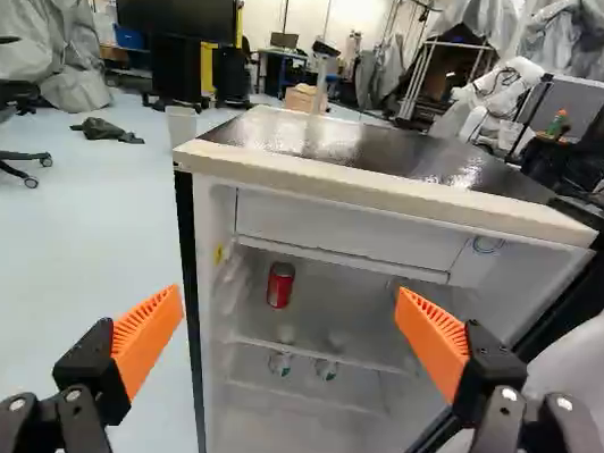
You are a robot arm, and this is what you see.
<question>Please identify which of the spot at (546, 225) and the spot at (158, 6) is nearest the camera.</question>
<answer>spot at (546, 225)</answer>
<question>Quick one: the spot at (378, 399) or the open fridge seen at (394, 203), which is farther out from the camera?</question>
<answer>spot at (378, 399)</answer>
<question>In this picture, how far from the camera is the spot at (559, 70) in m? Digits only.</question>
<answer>2.740</answer>
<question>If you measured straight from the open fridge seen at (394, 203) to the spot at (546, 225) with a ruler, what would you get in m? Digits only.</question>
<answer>0.152</answer>
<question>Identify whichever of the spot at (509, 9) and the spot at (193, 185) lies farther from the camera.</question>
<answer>spot at (509, 9)</answer>
